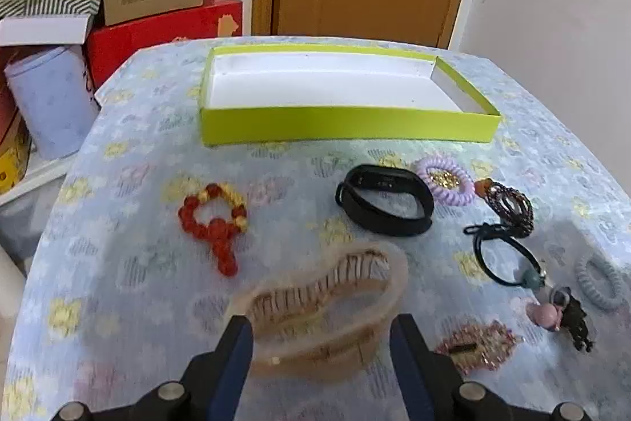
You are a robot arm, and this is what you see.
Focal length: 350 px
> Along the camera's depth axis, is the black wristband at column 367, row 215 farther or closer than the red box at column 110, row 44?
closer
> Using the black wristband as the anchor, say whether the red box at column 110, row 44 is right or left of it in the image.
left
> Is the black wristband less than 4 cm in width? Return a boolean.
false
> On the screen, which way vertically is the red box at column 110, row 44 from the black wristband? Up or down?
up
